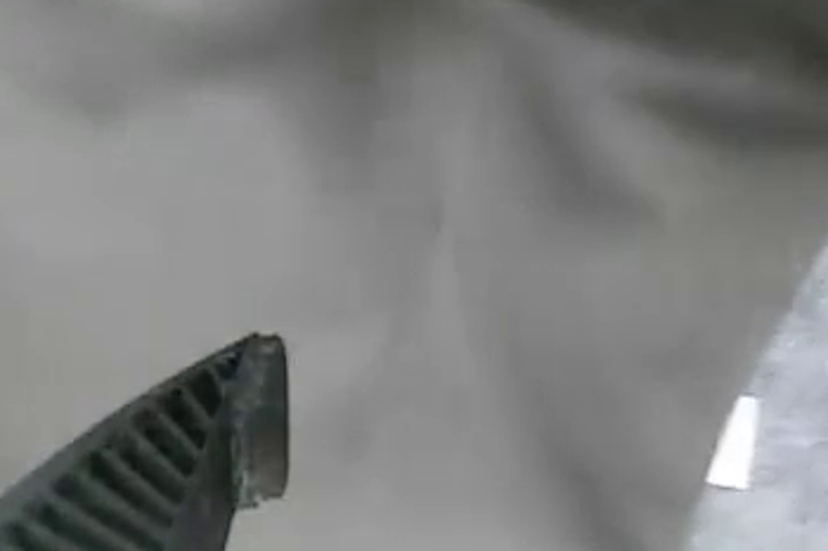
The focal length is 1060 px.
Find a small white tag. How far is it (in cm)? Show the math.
Pixel: (732, 438)
Edge pixels: (725, 488), (755, 398)
Apparent span = √((755 - 725)² + (488 - 398)²) = 95 px
Physical span ≈ 1.7 cm
Depth = focal length × physical span / apparent span = 1060 × 1.7 / 95 = 19.0 cm
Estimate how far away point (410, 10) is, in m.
0.17
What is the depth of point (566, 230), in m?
0.18
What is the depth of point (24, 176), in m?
0.19
